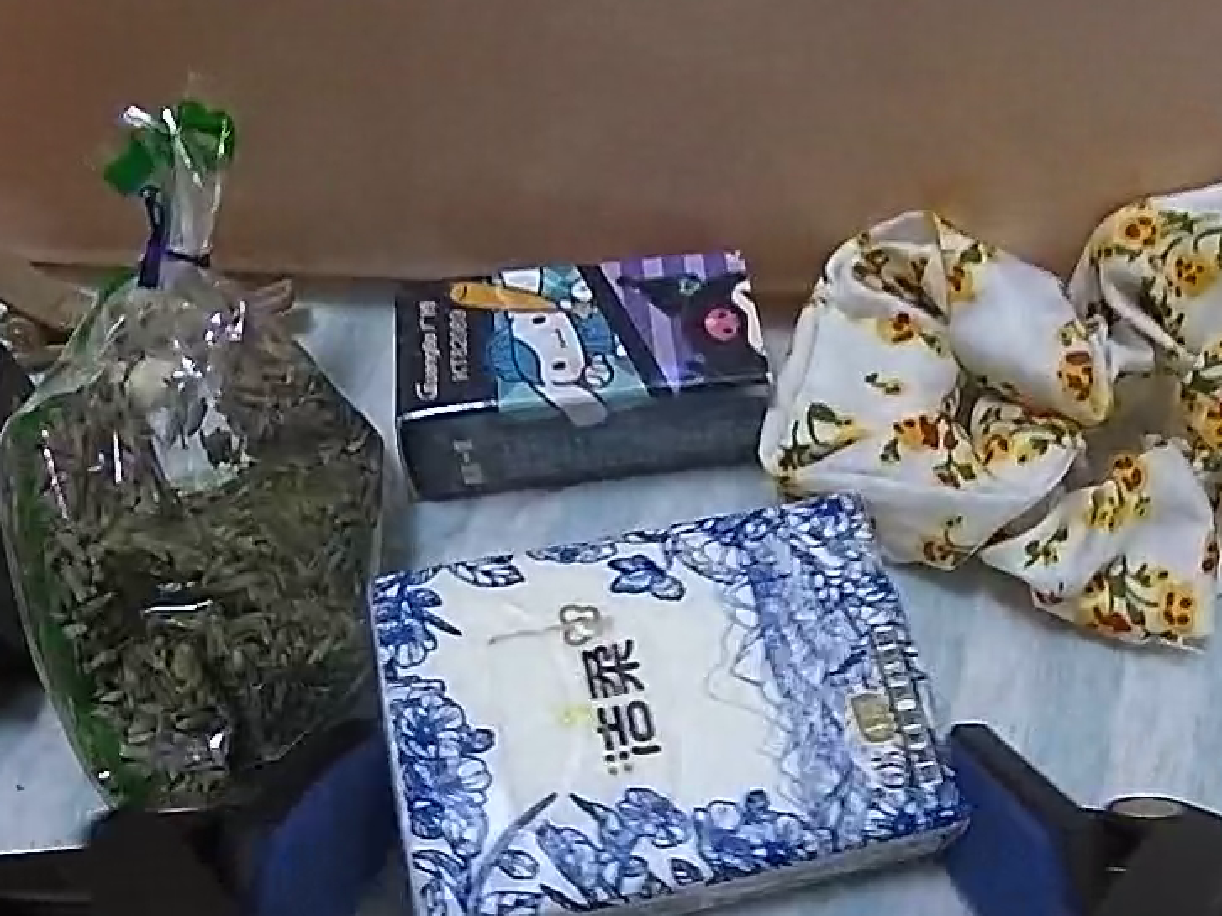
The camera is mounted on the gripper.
(1) Should someone behind the camera, looking the same way, grab the floral scrunchie with their right or left hand to avoid reaching across their body?
Solution: right
(2) With x growing to the right, is centre_x minus the floral scrunchie's x greater than zero?
Solution: no
